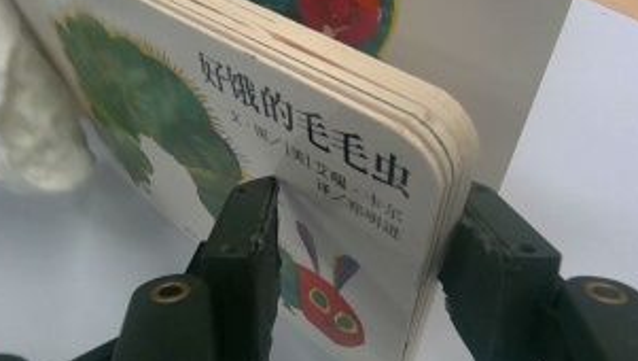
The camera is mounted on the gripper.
> In terms of distance from the camera, does the point at (560, 173) exceed the point at (526, 37)?
yes
> Is the point at (564, 217) more than 28 cm from where the picture was taken?
no
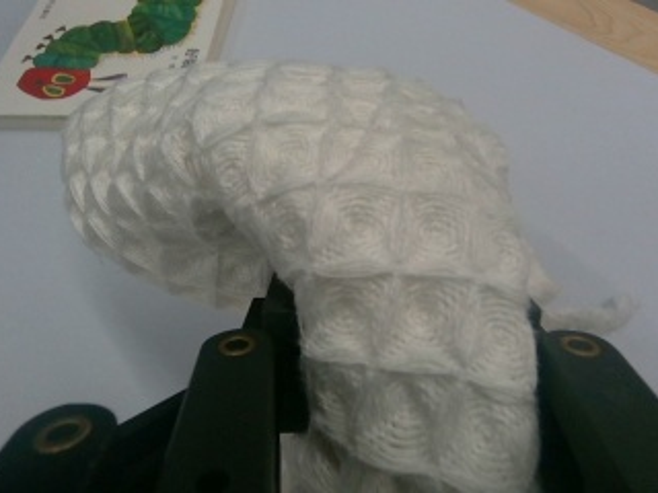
> In terms of distance from the camera, does the point at (607, 370) exceed the point at (184, 307)?
no
> Is the point at (23, 204) more than 9 cm from where the picture was taken?
yes
